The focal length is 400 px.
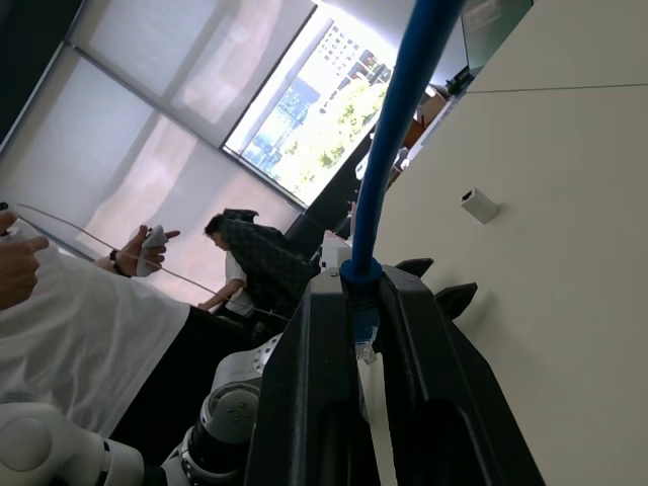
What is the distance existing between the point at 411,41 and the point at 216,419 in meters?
0.35

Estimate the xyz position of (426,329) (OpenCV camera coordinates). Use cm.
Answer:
(1.9, 1.5, 7.0)

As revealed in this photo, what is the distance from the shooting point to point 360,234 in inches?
3.43

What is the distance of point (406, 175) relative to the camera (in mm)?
798

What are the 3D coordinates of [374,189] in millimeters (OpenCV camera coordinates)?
(11, -10, 80)

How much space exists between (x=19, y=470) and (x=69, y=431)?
4.1 centimetres

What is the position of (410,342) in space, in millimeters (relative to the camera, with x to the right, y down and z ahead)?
(15, 17, 67)

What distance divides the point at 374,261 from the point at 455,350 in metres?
0.03

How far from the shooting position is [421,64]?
6.1cm

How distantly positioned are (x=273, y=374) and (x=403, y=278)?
3.6 centimetres

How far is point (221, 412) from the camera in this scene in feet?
1.12

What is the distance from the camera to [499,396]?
0.204 ft

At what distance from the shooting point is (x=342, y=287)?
0.09 metres

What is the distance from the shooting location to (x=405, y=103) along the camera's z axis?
0.210 feet

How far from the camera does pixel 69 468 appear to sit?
288mm

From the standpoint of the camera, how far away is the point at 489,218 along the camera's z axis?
39.4 centimetres
